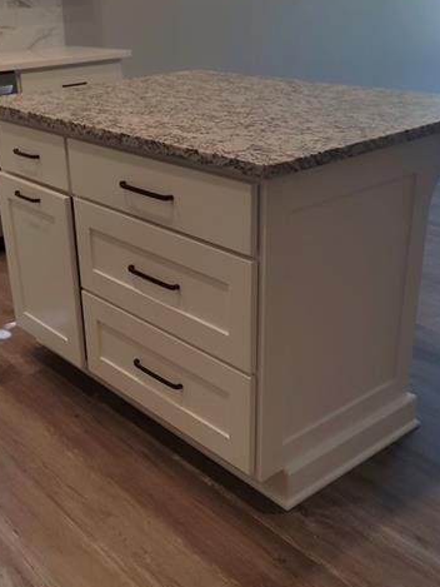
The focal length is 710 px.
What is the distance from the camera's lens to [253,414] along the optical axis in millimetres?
1612

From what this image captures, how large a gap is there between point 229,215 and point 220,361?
0.36 m

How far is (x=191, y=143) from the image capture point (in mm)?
1491

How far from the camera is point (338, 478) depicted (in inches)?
73.8

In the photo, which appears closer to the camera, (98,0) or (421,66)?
(98,0)

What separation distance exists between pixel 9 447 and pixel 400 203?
1.26m

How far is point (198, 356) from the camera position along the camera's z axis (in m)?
1.70

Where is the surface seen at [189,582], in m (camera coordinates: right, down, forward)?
(-0.07, 0.64, 1.55)

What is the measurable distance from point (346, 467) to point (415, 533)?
263 millimetres

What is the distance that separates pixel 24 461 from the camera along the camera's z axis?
6.39ft

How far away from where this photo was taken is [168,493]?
182 centimetres

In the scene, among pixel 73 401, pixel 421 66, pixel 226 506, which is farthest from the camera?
pixel 421 66

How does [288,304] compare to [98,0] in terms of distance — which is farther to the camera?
[98,0]

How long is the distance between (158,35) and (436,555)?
11.6ft

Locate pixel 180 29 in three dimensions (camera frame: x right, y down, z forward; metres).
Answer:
(-0.24, -1.62, 4.39)

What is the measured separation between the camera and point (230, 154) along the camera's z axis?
139 centimetres

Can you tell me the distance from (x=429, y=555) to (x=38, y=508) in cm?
95

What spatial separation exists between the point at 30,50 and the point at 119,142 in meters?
2.43

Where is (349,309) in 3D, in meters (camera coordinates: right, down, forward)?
(0.31, 0.04, 1.74)

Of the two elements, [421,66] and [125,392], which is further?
[421,66]

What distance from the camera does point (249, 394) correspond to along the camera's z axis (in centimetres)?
159

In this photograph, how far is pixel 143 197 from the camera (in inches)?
66.1

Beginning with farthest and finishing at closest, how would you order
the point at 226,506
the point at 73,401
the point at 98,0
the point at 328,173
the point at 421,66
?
the point at 421,66 → the point at 98,0 → the point at 73,401 → the point at 226,506 → the point at 328,173
